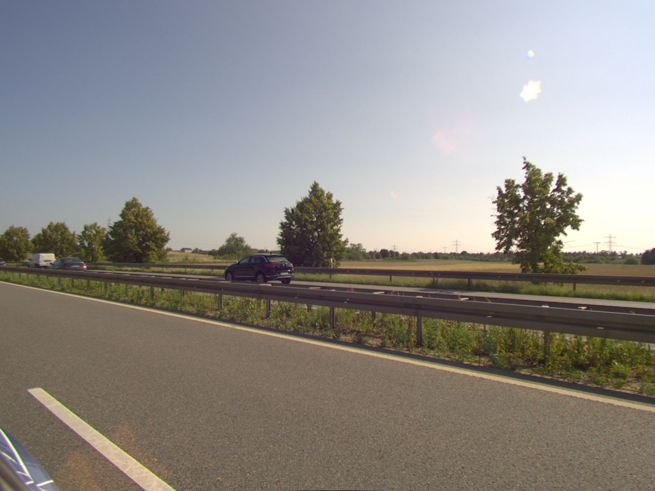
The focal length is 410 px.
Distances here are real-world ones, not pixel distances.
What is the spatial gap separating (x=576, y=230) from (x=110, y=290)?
796 inches

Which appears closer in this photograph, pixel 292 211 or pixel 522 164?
pixel 522 164

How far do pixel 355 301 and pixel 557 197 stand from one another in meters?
15.9

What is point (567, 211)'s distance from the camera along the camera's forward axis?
18.2 metres

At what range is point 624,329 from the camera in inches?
183

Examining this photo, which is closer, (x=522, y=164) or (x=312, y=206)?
(x=522, y=164)

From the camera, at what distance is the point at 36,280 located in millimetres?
22550

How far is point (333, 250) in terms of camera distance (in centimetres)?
2876

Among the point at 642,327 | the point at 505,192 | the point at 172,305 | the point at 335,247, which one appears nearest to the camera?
the point at 642,327

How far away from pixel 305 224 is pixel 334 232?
7.79ft

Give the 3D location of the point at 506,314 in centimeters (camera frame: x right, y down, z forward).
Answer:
(245, 91, 553)

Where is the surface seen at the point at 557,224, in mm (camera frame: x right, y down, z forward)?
(9857, -867, 17313)

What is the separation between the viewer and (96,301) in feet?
43.4

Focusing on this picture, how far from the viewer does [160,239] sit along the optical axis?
4877 cm

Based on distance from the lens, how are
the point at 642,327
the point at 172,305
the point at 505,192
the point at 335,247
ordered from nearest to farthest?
1. the point at 642,327
2. the point at 172,305
3. the point at 505,192
4. the point at 335,247

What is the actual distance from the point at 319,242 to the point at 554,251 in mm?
15355

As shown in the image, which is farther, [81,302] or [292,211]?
[292,211]

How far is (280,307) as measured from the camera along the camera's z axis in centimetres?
1211

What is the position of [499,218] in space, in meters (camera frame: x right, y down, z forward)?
(8.67, -1.32, 20.40)

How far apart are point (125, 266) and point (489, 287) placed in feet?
119

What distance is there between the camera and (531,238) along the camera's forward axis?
1952 cm

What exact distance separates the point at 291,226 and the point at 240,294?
20.4 m

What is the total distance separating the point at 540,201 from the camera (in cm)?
1962
